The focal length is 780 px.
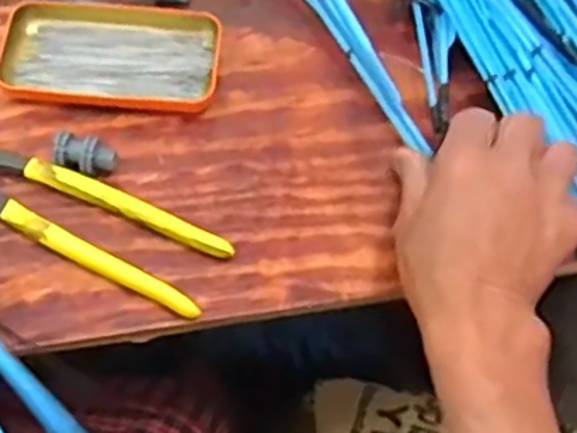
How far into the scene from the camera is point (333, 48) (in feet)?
1.83

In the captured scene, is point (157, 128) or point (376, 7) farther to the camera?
point (376, 7)

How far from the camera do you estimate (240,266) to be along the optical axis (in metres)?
0.47

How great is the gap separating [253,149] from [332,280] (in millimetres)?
100

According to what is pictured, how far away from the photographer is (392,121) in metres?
0.53

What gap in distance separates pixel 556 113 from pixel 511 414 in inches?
8.48

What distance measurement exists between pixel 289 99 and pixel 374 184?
0.08 m

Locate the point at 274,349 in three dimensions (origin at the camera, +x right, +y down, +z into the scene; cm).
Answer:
(-2.3, 17.1, 102.4)

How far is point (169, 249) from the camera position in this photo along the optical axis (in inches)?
18.34

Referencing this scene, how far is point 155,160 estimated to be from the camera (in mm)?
494

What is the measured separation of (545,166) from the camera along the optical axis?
453 millimetres

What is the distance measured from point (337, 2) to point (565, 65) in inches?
5.77

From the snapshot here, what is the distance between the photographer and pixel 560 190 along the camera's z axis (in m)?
0.45

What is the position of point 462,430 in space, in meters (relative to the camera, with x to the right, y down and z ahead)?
(0.077, 0.100, 0.386)

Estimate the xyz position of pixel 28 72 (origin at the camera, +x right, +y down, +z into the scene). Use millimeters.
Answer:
(-176, -98, 510)

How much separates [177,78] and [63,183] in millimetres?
112

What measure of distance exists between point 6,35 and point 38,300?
0.19 m

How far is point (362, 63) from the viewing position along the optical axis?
53.2 cm

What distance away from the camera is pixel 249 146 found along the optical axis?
50.9 centimetres
